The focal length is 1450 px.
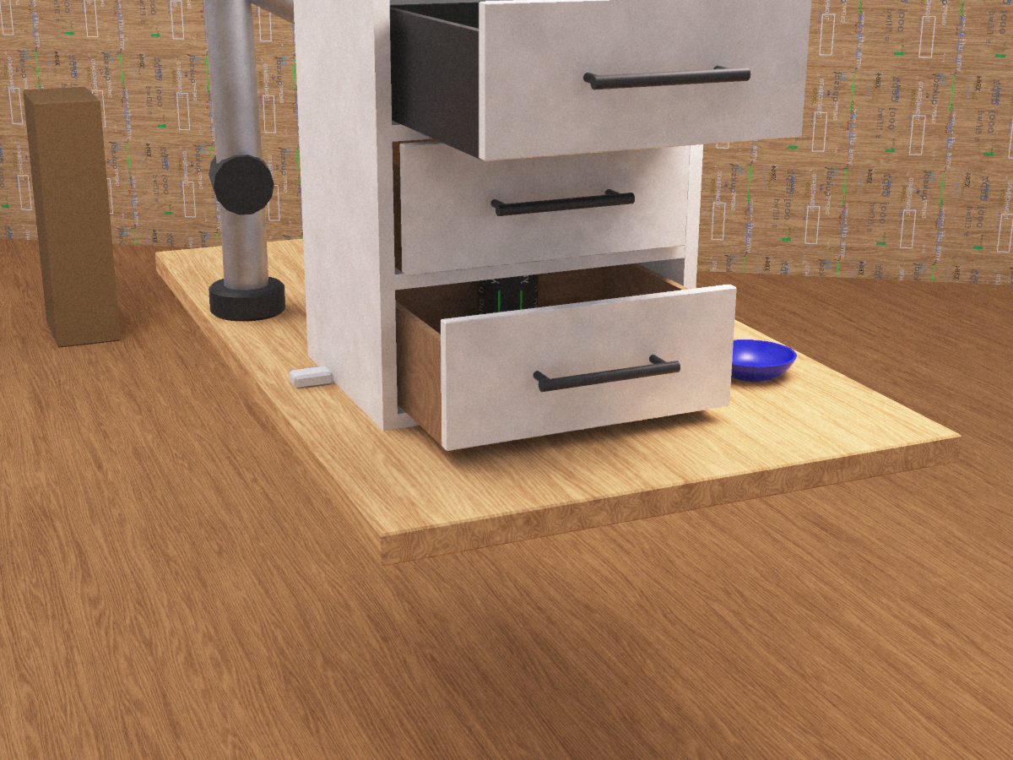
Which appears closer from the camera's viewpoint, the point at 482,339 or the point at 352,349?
the point at 482,339

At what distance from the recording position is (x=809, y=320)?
12.982 ft

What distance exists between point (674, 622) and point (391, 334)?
1128mm

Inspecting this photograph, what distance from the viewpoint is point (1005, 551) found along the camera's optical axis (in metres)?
2.613

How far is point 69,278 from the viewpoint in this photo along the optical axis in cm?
364.2

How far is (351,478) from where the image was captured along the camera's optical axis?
1309mm

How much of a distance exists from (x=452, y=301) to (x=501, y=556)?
1086mm

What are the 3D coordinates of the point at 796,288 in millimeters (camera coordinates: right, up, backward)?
(851, 269, -4262)

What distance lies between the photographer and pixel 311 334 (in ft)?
5.291

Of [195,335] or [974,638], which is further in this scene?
[195,335]

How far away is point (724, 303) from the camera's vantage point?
4.609 ft

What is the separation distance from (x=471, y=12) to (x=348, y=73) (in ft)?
0.433

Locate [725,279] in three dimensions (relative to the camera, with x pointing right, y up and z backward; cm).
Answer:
(65.6, 29.9, -434.5)

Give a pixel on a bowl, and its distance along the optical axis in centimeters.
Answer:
(760, 360), 160.9 centimeters

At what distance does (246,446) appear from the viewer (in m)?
3.067

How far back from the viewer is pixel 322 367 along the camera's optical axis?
1552 mm

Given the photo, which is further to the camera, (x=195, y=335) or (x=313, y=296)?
(x=195, y=335)

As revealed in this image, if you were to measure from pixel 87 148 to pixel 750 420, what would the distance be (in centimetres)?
253.6
